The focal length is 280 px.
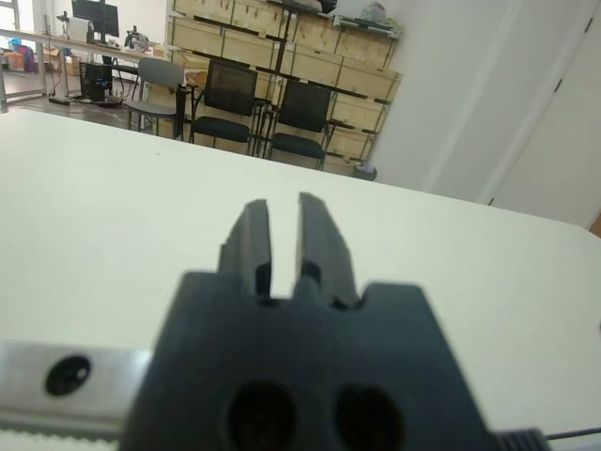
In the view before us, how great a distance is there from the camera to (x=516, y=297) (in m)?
0.34

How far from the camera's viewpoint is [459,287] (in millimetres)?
329

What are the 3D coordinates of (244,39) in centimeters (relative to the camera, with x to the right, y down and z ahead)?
(-29.7, -141.4, 209.1)

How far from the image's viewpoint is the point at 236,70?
2.01 m

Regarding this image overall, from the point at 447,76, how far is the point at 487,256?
2333 mm

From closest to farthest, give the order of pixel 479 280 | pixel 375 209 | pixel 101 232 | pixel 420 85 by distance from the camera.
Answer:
pixel 101 232 < pixel 479 280 < pixel 375 209 < pixel 420 85

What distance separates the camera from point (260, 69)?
217.2 cm

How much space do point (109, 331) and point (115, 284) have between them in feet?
0.15

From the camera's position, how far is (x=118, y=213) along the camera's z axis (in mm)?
314

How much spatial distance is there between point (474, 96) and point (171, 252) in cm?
260.6

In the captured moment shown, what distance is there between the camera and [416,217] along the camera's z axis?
50.4cm

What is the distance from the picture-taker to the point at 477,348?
0.25m

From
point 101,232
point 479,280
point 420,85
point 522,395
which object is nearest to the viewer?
point 522,395

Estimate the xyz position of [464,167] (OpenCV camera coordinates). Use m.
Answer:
(1.467, -0.482, 2.251)

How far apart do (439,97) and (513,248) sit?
220.8 cm

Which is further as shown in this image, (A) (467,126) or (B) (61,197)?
(A) (467,126)

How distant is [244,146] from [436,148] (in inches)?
62.32

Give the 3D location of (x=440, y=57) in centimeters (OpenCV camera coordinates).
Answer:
(123.4, -133.2, 216.5)

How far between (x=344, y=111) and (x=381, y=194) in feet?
6.41

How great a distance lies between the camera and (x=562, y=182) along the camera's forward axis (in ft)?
5.72

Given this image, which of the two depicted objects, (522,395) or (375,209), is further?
(375,209)

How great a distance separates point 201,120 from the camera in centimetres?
199.3
